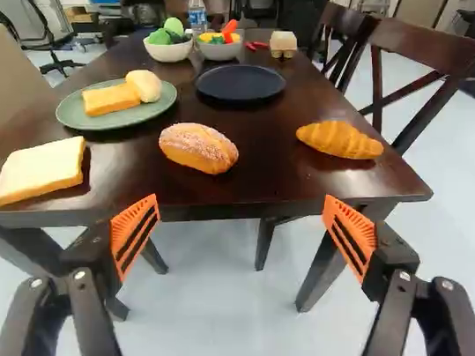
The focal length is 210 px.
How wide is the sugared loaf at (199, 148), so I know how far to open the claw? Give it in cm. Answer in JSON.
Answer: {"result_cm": 6.7}
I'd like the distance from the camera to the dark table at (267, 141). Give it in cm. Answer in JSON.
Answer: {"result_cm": 39.7}
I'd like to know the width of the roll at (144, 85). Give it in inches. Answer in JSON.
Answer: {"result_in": 2.2}
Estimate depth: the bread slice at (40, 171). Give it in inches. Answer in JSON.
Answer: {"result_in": 11.7}
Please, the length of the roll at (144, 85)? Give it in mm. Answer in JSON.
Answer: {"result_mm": 82}
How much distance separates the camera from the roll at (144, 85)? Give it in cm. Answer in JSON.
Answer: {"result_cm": 46.9}
